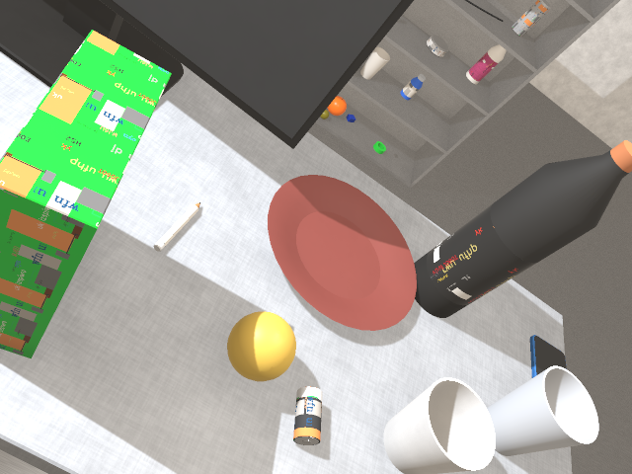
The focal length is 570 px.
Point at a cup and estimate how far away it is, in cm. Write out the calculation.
Pixel: (450, 427)
Opposite edges: (384, 430), (491, 421)
Apparent size = √((491 − 384)² + (430 − 421)²) = 107 px
Real size ≈ 11.1 cm
Depth = focal length × real size ÷ apparent size = 570 × 11.1 ÷ 107 = 59.1 cm
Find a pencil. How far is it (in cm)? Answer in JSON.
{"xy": [177, 227], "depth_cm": 60.3}
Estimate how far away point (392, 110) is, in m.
2.205
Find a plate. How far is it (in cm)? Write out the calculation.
Pixel: (342, 252)
Opposite edges: (278, 189), (405, 316)
Apparent size = √((405 − 278)² + (316 − 189)²) = 180 px
Real size ≈ 22.3 cm
Depth = focal length × real size ÷ apparent size = 570 × 22.3 ÷ 180 = 70.6 cm
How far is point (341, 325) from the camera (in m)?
0.667
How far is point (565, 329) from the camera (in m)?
2.502
